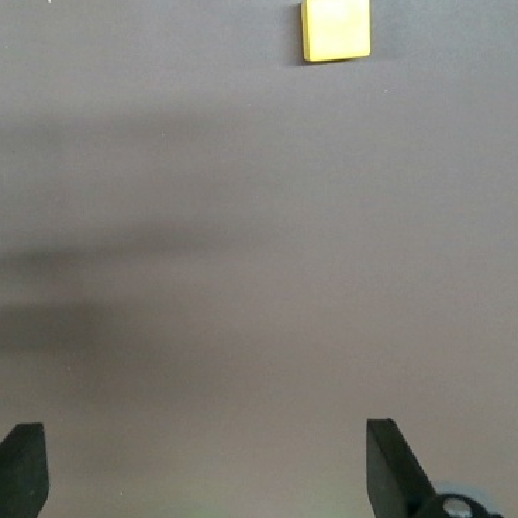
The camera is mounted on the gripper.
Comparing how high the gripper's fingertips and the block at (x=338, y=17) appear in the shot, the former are lower.
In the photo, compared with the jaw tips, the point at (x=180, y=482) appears lower.
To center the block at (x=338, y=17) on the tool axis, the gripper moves 9.2 cm to the right and 20.1 cm up.
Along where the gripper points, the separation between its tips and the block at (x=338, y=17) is 30.5 cm.
